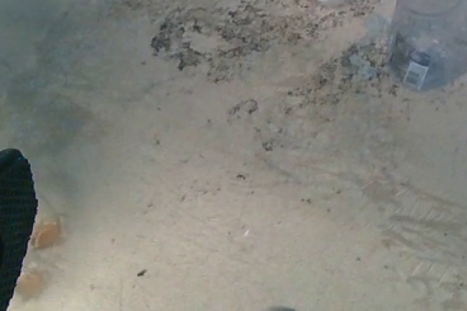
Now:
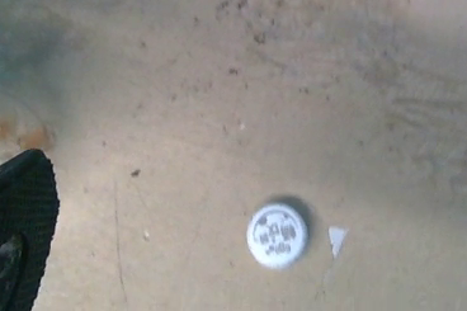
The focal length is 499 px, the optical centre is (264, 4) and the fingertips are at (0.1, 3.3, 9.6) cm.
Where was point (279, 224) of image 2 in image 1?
out of view
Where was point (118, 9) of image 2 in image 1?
[136, 105]
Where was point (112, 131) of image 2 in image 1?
[121, 228]
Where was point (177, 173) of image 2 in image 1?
[181, 276]
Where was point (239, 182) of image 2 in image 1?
[240, 290]
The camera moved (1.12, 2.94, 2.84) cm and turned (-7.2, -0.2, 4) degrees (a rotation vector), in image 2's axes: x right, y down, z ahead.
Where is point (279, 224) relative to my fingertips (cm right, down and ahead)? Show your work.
In image 1: out of view, so can't triangulate
Estimated depth ≈ 24.4 cm
Right of the camera = (x − centre x) × depth / focal length = (279 − 264) × 24.4 / 499 = 0.7 cm
Down from the camera = (y − centre y) × depth / focal length = (224 − 4) × 24.4 / 499 = 10.8 cm
Offset = (right, down, depth) − fingertips = (0.7, 10.8, 24.4) − (0.1, 3.3, 9.6) = (0.6, 7.5, 14.8) cm
Between the fingers? no
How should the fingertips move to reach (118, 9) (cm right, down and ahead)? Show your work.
In image 1: (136, 105)
Lens distortion: small
Corrected for the turn = (136, 105) rotated by (7.2, 0.2, -4) degrees = (145, 49)
Parallax in y = 49 − 9 = 40 px
Pixels from centre = 49 − 4 = 45 px
Depth = (focal length × move down − pixels from centre × move ahead) / parallax = (499 × 2.94 − 45 × 2.84) / 40 = (1467.06 − 127.8) / 40 = 1339.26 / 40 = 33.5 cm
Right of the camera = (x − centre x) × depth / focal length = (118 − 264) × 33.5 / 499 = -9.8 cm
Down from the camera = (y − centre y) × depth / focal length = (9 − 4) × 33.5 / 499 = 0.3 cm
Offset = (right, down, depth) − fingertips = (-9.8, 0.3, 33.5) − (0.1, 3.3, 9.6) = (-9.9, -3.0, 23.9) cm
Between the fingers? no
